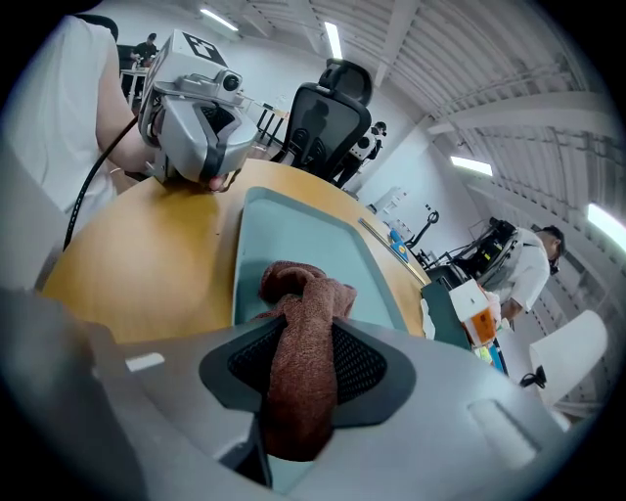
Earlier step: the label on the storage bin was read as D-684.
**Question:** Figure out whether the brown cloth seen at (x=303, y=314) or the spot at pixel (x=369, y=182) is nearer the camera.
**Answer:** the brown cloth seen at (x=303, y=314)

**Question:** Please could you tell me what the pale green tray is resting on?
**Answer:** The pale green tray is on the wooden table.

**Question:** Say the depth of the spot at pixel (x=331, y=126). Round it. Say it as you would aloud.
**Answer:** fifty-nine centimetres

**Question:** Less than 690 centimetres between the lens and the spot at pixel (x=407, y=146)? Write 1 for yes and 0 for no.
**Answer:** 1

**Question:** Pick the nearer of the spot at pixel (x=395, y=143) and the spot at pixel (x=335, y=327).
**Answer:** the spot at pixel (x=335, y=327)

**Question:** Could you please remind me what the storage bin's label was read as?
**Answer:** D-684

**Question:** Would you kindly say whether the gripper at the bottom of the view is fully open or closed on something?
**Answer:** Closed on something

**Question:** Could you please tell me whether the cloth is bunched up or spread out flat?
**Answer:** Bunched up

